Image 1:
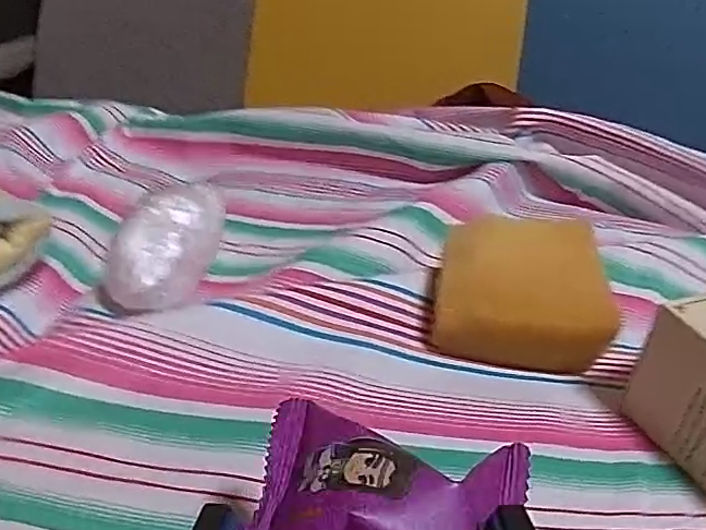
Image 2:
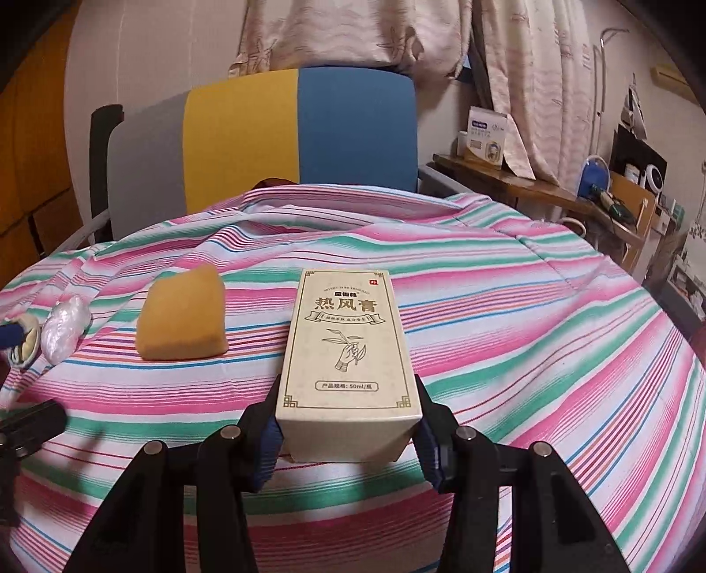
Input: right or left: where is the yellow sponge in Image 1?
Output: right
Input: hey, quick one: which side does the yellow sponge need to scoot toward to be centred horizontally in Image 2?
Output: right
